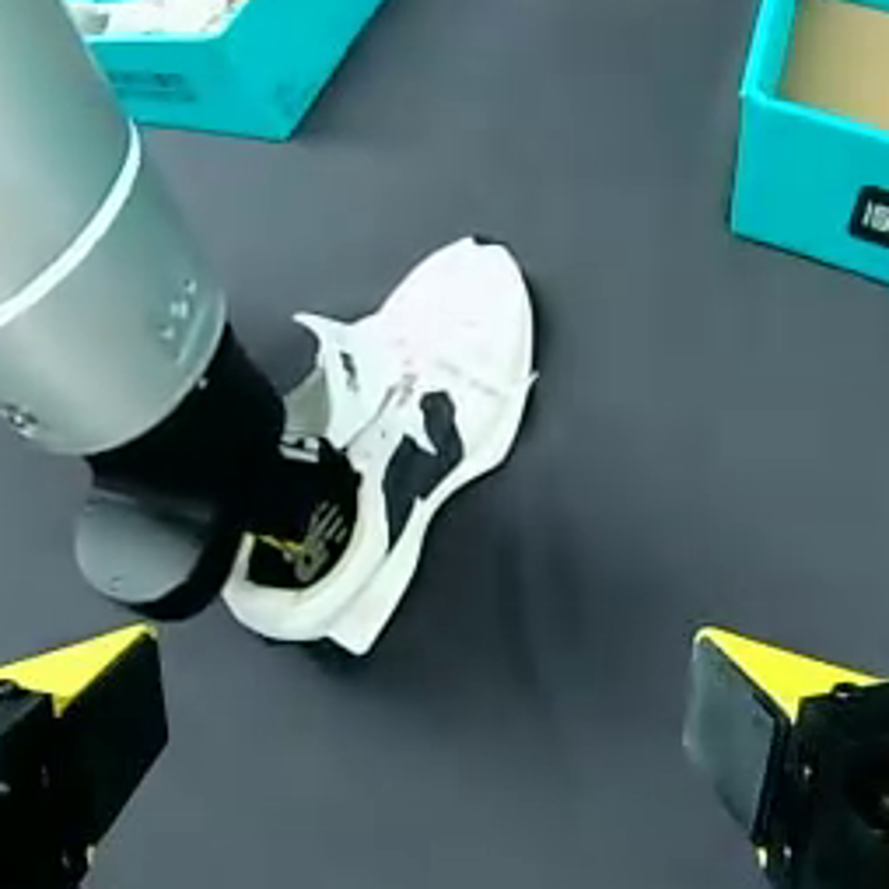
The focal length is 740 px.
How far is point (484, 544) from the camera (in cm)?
45.7
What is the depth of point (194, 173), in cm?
67.3
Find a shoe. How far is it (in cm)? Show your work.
Location: (418, 390)
Opposite edges: (338, 642), (442, 249)
Size in the image = sqrt((442 - 338)^2 + (642 - 249)^2) = 407 px
True size ≈ 26.4 cm
Distance from the camera = focal length * true size / size in the image = 740 * 26.4 / 407 = 48.0 cm
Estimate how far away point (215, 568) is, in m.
0.281
